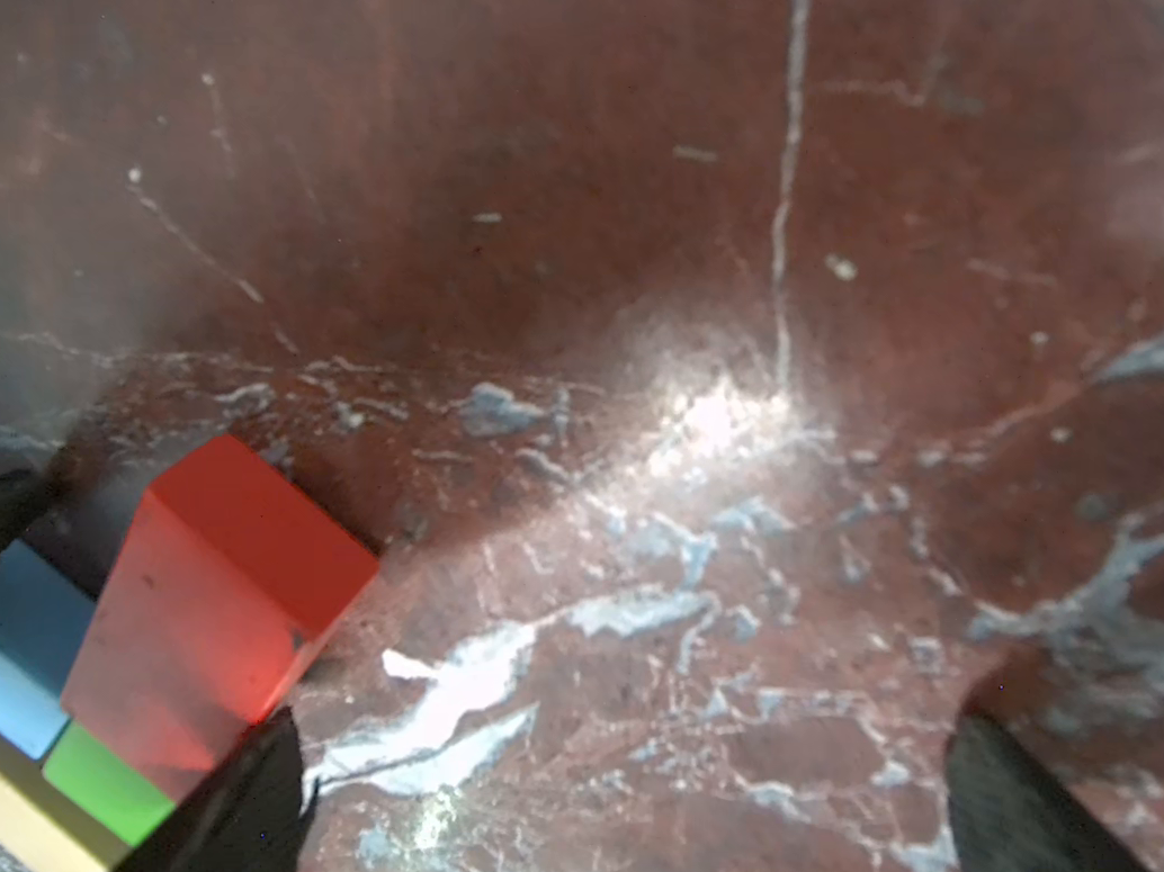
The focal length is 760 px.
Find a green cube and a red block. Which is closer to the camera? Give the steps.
Green cube: pixel (87, 771), depth ≈ 14.0 cm
Red block: pixel (236, 578), depth ≈ 9.9 cm
Depths: 9.9 < 14.0
Closer to the camera: red block
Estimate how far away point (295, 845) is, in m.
0.095
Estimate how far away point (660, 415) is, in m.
0.088
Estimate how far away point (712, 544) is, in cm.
9.4
